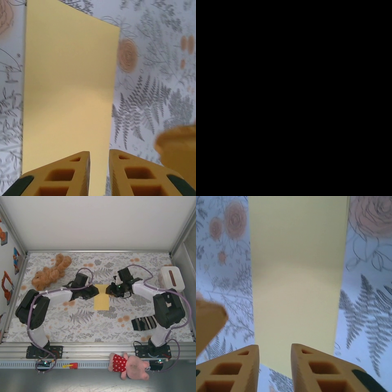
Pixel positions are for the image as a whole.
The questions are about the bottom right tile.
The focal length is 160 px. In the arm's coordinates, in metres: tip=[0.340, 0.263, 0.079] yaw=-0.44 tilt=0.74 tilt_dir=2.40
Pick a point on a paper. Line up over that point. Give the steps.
Paper: pixel (296, 270)
Going straight down, the gripper lands at: (323, 318)
Offset right in the image ≈ -0.028 m
Offset up in the image ≈ 0.040 m
Image right, in the arm's axes = (cos(yaw), sin(yaw)) = (cos(-0.44), sin(-0.44)) = (0.905, -0.426)
Image up, in the arm's axes = (-sin(yaw), cos(yaw)) = (0.426, 0.905)
Move = offset right × image right + offset up × image up = -0.028 × (0.905, -0.426) + 0.040 × (0.426, 0.905) = (-0.008, 0.048) m
Goal = tip + move = (0.340, 0.263) + (-0.008, 0.048) = (0.332, 0.311) m
Length of the move = √((-0.008)² + 0.048²) = 0.049 m
Lined up to begin with (within 0.02 m)? 0.049 ≥ 0.02, so no
